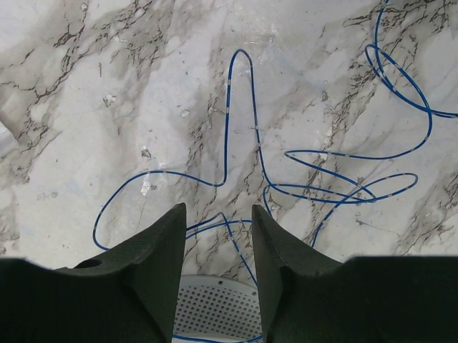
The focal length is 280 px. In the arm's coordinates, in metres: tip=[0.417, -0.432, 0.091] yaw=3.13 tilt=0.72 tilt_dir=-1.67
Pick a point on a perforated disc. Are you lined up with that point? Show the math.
Perforated disc: pixel (220, 306)
Where the gripper would land if it went straight down: (215, 186)
Gap right in the picture ≈ 0.003 m
Gap up in the picture ≈ -0.105 m
Picture right, in the arm's axes = (cos(yaw), sin(yaw)) = (cos(3.13), sin(3.13)) = (-1.000, 0.012)
Picture up, in the arm's axes = (-sin(yaw), cos(yaw)) = (-0.012, -1.000)
Move = gap right × picture right + gap up × picture up = 0.003 × (-1.000, 0.012) + (-0.105) × (-0.012, -1.000) = (-0.002, 0.105) m
Target = tip + move = (0.417, -0.432) + (-0.002, 0.105) = (0.415, -0.327) m
Length of the move = √((-0.002)² + 0.105²) = 0.105 m
Lined up (within 0.02 m)? 0.105 ≥ 0.02, so no
